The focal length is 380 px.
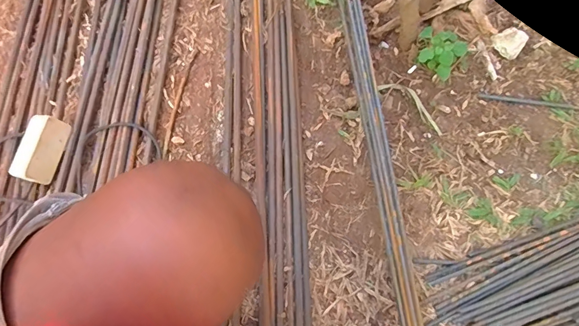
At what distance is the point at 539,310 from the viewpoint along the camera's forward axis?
589 millimetres

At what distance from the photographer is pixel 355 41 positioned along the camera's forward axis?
2.448ft

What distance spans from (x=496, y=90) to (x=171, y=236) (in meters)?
0.78

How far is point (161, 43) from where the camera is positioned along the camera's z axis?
800 mm

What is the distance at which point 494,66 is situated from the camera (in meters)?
0.79

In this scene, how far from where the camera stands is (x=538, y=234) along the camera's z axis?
648mm

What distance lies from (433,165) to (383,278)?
0.23 metres

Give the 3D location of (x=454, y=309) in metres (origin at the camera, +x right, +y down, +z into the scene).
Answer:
(0.267, 0.237, 0.611)

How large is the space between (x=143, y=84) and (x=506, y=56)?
29.46 inches

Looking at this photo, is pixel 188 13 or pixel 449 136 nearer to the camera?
pixel 449 136

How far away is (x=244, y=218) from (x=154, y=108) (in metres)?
0.58

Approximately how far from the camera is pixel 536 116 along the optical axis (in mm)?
743

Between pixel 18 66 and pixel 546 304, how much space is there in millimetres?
1087

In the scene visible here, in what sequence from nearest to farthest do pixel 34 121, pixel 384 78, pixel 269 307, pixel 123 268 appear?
pixel 123 268, pixel 269 307, pixel 34 121, pixel 384 78

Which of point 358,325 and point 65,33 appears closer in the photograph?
point 358,325

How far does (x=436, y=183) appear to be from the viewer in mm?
685

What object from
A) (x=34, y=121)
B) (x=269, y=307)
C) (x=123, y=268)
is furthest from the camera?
(x=34, y=121)

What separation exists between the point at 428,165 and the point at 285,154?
0.27 metres

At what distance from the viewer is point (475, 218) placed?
66.2 centimetres

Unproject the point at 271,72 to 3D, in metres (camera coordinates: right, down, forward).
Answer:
(-0.037, -0.185, 0.773)

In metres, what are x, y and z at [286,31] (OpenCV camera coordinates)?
(-0.006, -0.285, 0.817)

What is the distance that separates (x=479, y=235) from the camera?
65.8 centimetres
